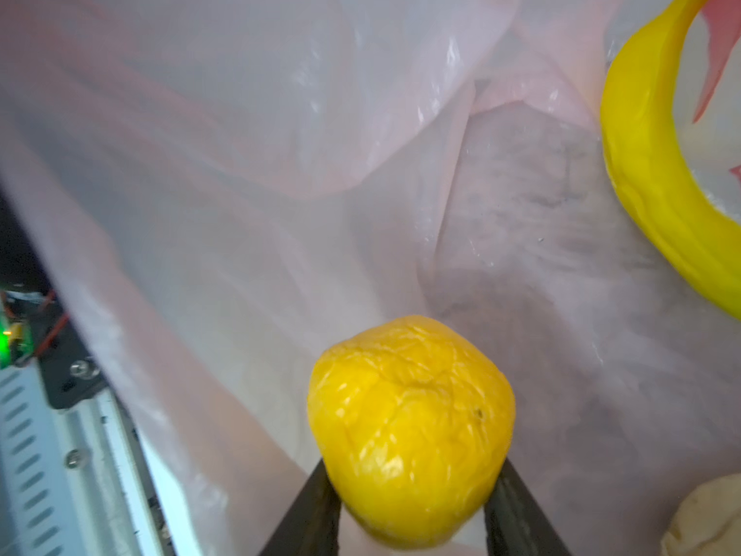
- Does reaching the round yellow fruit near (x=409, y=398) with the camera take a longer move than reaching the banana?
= no
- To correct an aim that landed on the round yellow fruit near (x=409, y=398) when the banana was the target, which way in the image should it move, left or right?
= right
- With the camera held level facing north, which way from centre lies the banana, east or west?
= east
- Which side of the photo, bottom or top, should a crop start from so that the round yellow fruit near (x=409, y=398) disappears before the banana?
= bottom
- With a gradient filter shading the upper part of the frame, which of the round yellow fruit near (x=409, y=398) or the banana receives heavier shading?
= the banana
